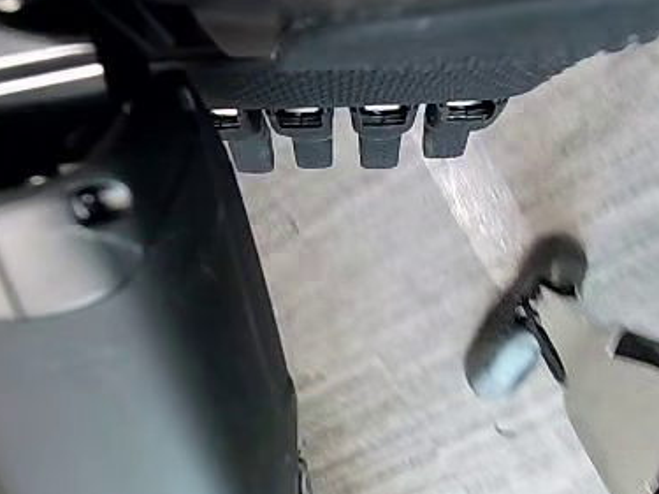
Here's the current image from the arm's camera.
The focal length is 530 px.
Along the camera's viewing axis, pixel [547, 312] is 0.536 meters out.
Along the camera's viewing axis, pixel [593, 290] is 0.598 meters out.
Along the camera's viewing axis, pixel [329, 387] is 0.682 meters out.
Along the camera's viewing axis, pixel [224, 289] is 0.065 meters out.
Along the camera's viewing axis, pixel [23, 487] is 0.061 meters out.
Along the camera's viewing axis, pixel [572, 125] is 0.568 meters out.
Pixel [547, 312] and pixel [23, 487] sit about 0.539 meters from each other.
